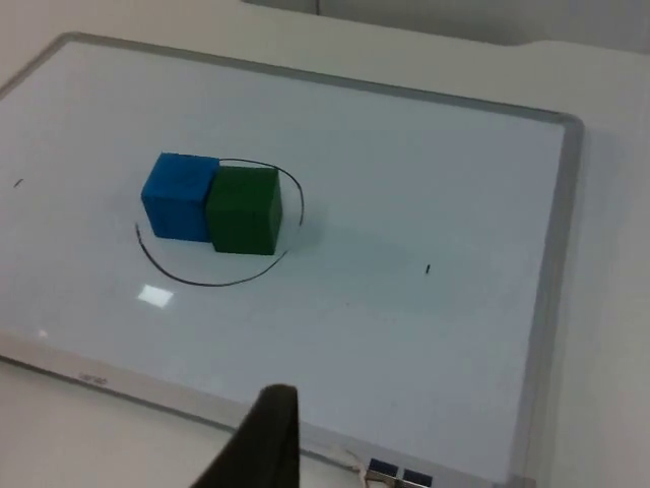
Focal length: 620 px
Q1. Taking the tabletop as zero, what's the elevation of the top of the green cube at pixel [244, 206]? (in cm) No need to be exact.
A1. 6 centimetres

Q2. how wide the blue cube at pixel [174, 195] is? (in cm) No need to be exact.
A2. 5 centimetres

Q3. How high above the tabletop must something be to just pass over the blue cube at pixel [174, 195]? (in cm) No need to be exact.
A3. 6 centimetres

